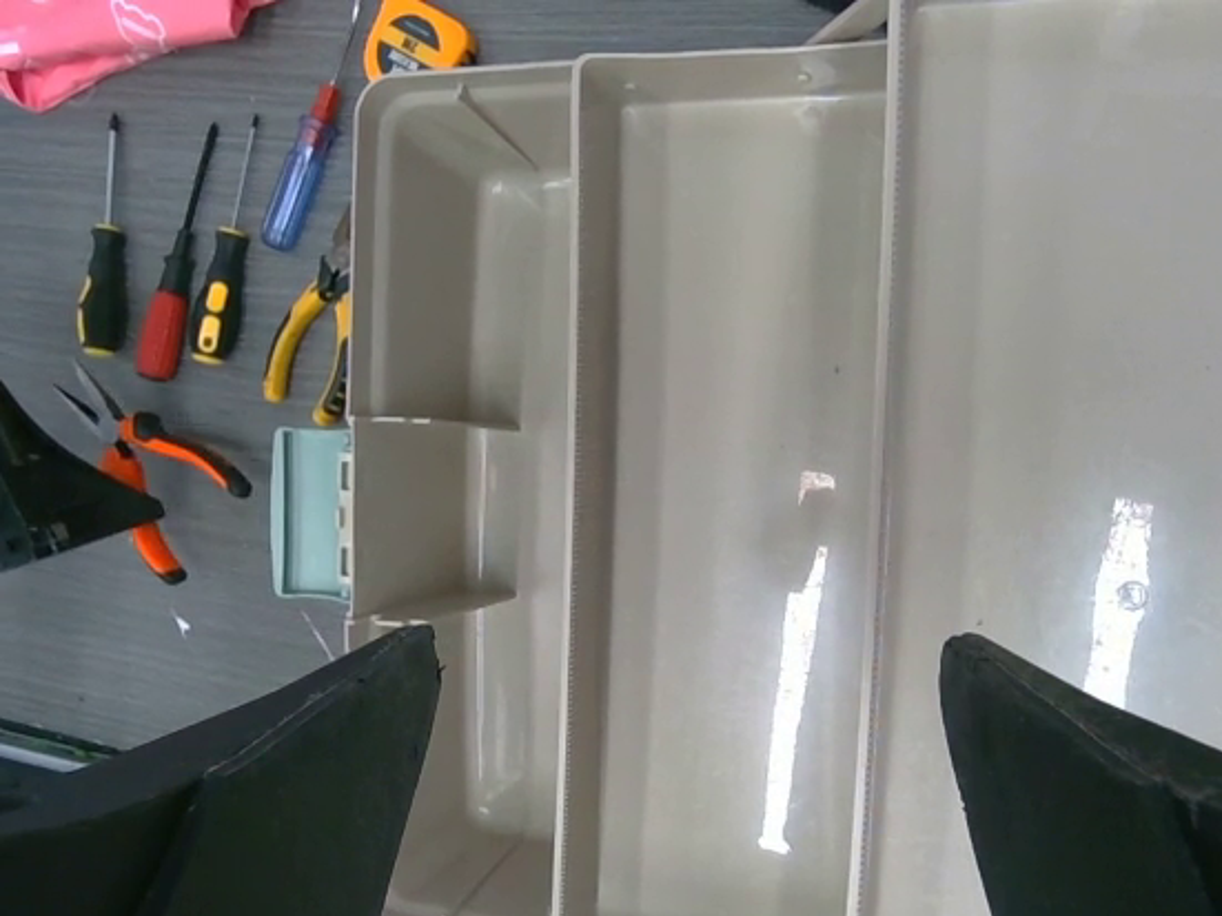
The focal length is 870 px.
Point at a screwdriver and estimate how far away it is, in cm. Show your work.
Location: (165, 327)
Opposite edges: (153, 380), (209, 126)
Size in the image = √((209 - 153)² + (380 - 126)²) = 260 px
Physical size ≈ 16.7 cm
Distance = focal length × physical size / size in the image = 870 × 16.7 / 260 = 55.9 cm
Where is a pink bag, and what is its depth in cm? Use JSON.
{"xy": [60, 45], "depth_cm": 53.9}
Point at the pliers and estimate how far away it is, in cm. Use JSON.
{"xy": [129, 433], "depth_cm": 56.8}
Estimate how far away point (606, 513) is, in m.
0.38
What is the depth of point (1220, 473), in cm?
27.0
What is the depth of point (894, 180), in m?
0.26
